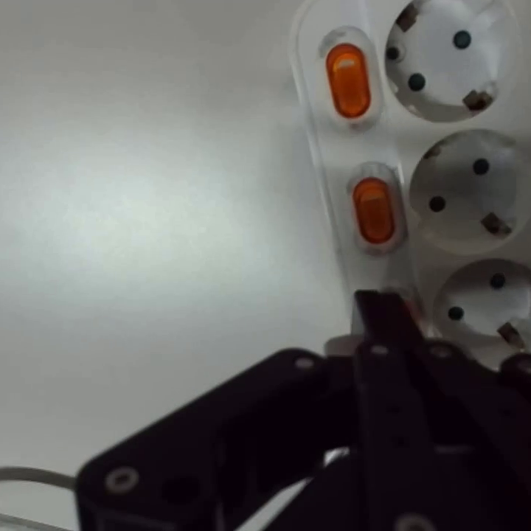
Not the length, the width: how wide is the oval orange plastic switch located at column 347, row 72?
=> From the image, the width of the oval orange plastic switch located at column 347, row 72 is estimated at 1.2 cm.
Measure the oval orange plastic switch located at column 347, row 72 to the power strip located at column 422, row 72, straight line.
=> The distance from the oval orange plastic switch located at column 347, row 72 to the power strip located at column 422, row 72 is 3.0 cm.
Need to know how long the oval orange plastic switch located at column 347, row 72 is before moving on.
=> Taking its longest dimension, the oval orange plastic switch located at column 347, row 72 measures about 2.2 cm.
